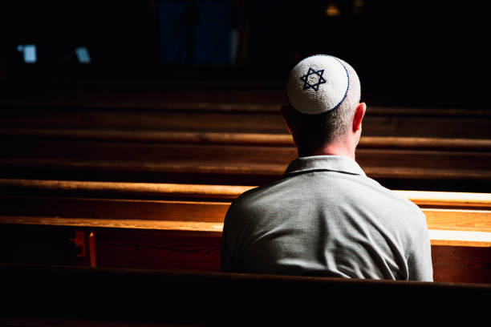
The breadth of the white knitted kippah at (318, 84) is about 16 centimeters.
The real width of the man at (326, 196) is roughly 50 centimeters.
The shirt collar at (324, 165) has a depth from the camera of 124 centimeters.
